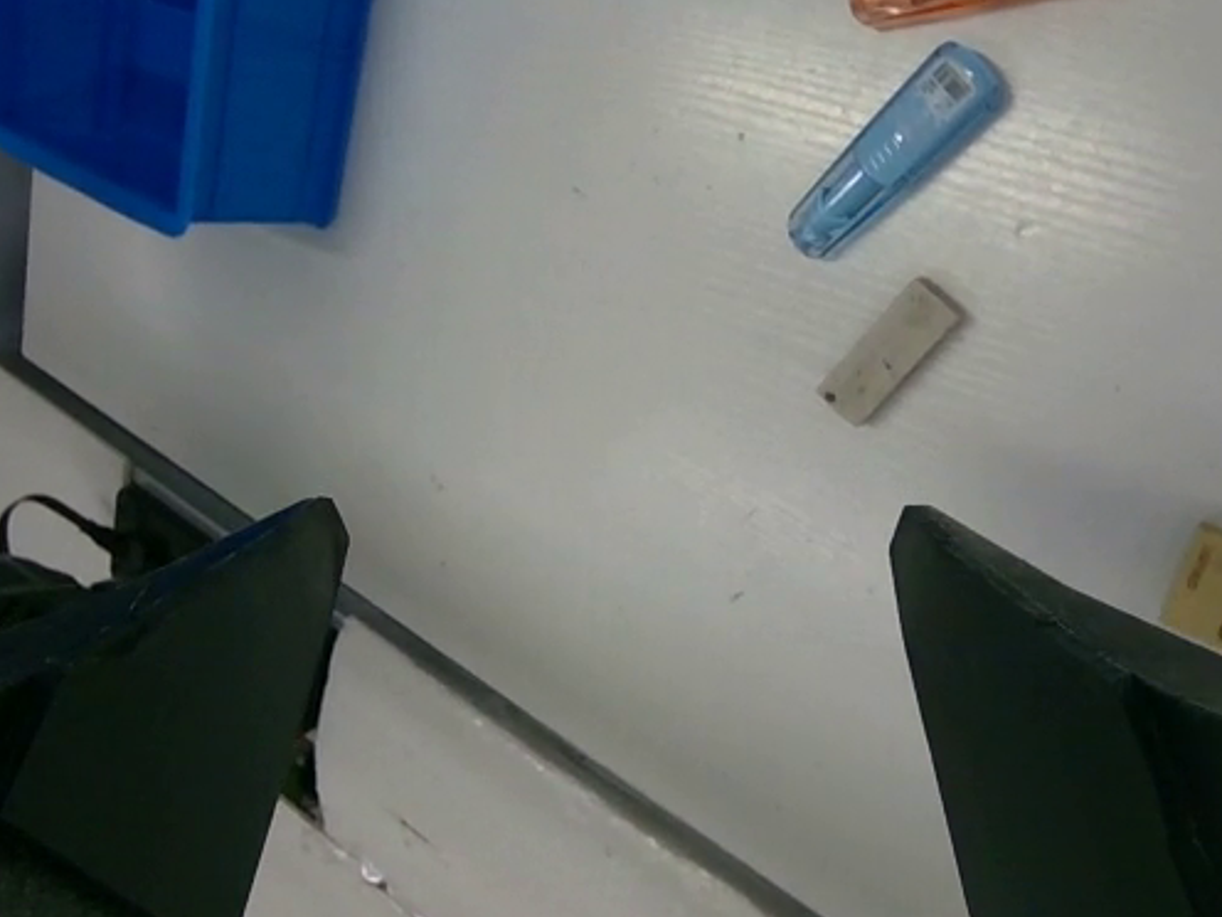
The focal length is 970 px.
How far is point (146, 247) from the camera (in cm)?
57.4
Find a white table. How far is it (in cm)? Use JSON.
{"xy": [582, 188], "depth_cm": 40.1}
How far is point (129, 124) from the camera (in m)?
0.550
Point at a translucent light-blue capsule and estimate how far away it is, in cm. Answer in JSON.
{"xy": [900, 151], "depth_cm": 31.8}
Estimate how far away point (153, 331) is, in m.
0.581
